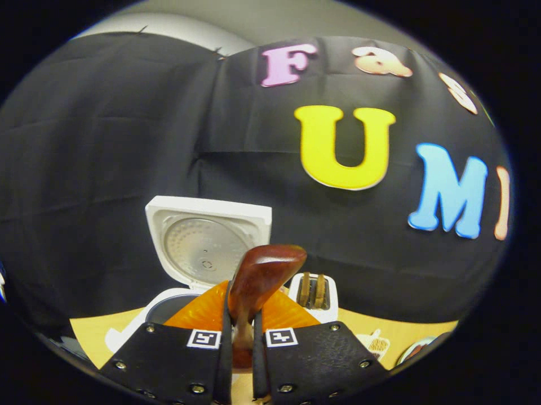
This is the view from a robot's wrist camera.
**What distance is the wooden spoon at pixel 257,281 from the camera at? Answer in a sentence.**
I'd estimate 7.3 cm.

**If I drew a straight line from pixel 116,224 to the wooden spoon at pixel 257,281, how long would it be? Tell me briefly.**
Roughly 90.4 cm.

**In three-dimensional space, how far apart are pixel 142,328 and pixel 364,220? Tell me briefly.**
About 59.6 cm.

